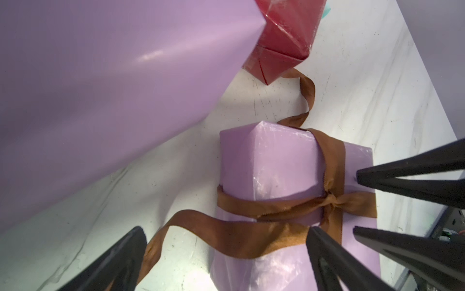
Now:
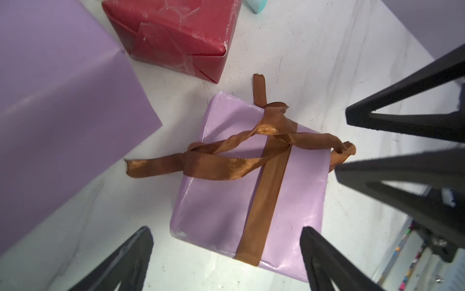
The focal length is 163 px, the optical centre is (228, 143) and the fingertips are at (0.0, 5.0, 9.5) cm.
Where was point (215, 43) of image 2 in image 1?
[299, 43]
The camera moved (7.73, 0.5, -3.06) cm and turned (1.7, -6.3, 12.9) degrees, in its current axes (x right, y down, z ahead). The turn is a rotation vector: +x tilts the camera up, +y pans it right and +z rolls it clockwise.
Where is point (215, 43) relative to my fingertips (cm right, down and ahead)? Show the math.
In image 1: (299, 43)
Lens distortion: small
Without the rotation = (299, 43) rotated by (-1.7, 6.3, -12.9) degrees = (295, 29)
Shift in x = 295 − 215 = 80 px
Pixels from centre = 295 − 228 = 67 px
Depth = (focal length × move right − pixels from centre × move ahead) ÷ shift = (163 × 7.73 − 67 × (-3.06)) ÷ 80 = (1259.99 − (-205.02)) ÷ 80 = 1465.01 ÷ 80 = 18.3 cm
Right of the camera ≈ -1.5 cm
Down from the camera ≈ -10.5 cm
Offset = (right, down, depth) − fingertips = (-1.5, -10.5, 18.3) − (0.0, 5.0, 9.5) = (-1.5, -15.5, 8.8) cm
Is that point where the fingertips would close? no
